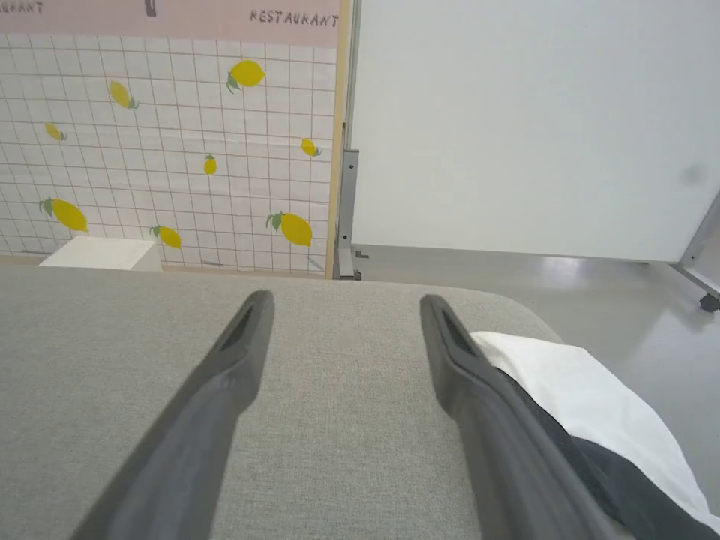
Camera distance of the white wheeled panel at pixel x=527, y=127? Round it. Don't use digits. One hundred two centimetres
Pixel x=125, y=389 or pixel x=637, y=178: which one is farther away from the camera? Pixel x=637, y=178
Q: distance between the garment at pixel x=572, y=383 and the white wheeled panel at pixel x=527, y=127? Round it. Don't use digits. Eighty-nine centimetres
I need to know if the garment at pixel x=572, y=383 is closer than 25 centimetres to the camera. No
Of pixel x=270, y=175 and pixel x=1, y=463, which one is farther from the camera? Pixel x=270, y=175
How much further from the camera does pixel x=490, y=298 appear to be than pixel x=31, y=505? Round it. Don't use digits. Thirty centimetres
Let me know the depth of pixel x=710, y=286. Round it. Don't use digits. One hundred sixteen centimetres
